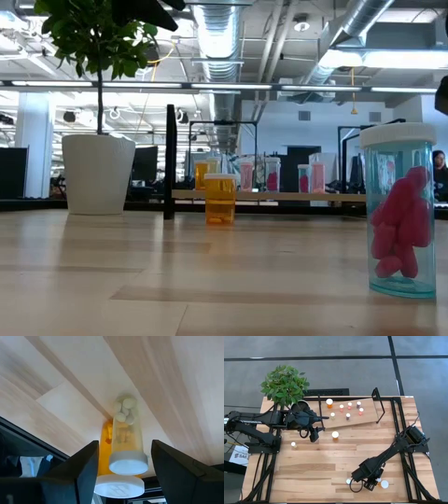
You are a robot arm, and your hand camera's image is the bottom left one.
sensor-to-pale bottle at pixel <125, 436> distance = 11.4 cm
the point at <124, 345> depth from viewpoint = 10.0 cm
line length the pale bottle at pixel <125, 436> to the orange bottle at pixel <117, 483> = 3.5 cm
